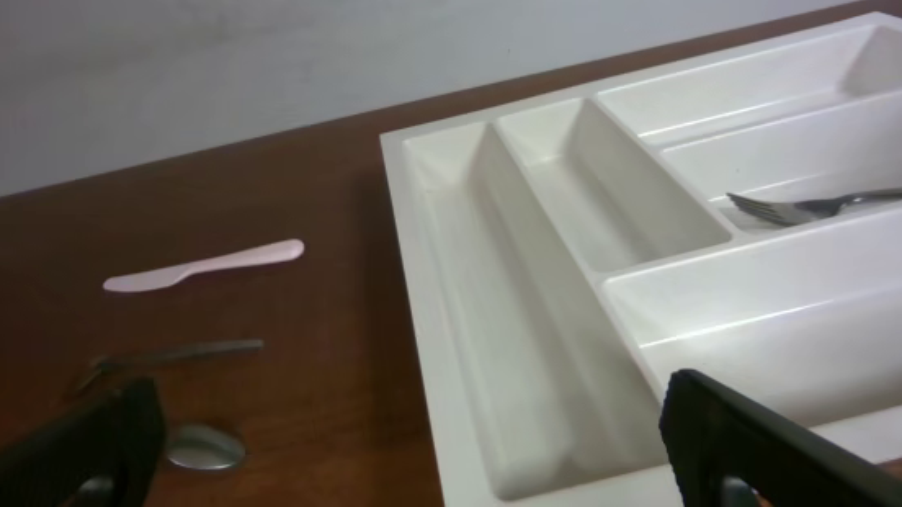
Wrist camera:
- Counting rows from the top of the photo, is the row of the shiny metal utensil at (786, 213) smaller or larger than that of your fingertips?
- smaller
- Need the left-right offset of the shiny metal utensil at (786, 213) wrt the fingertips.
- 23.9 centimetres right
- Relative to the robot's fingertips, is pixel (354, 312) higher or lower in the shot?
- higher
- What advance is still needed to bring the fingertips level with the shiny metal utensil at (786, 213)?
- 23.5 centimetres
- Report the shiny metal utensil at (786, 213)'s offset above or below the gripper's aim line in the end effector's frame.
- 7.7 centimetres down
